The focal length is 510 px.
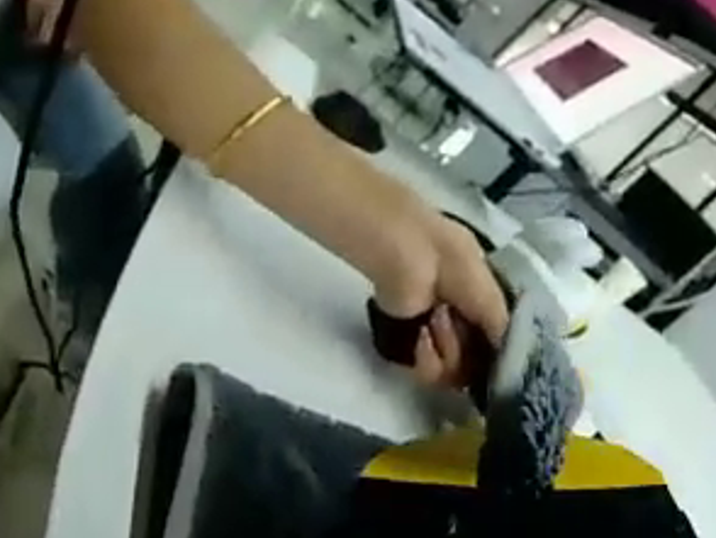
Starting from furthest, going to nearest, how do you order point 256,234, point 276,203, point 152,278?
point 256,234 > point 276,203 > point 152,278

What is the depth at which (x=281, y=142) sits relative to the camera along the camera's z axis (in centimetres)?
26.8

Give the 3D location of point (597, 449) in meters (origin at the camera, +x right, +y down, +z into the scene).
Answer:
(0.047, 0.039, 0.095)

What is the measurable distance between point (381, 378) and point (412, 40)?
0.426 meters

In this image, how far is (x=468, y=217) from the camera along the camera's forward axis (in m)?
0.673

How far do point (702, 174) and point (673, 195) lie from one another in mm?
618

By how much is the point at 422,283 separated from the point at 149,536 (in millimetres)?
185

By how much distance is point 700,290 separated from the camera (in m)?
2.443

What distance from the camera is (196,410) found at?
0.191 m

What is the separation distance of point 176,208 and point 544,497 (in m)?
0.257

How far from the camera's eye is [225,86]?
26.4cm

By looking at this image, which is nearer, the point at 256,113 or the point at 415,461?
the point at 415,461

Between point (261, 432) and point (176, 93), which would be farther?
point (176, 93)

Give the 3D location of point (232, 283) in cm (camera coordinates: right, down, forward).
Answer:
(-7.0, 0.9, 28.1)

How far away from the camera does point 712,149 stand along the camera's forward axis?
3398 millimetres

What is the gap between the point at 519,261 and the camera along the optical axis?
0.290 meters

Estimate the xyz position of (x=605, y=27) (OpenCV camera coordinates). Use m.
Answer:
(0.402, -0.406, 0.724)

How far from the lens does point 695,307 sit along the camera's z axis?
2.476 meters

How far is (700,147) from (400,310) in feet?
14.341

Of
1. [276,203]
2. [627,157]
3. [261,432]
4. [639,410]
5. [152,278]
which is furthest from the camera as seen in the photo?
[627,157]

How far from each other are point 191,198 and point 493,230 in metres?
0.502

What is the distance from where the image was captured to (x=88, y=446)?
16.2 centimetres

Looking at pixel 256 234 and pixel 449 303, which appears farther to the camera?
pixel 256 234
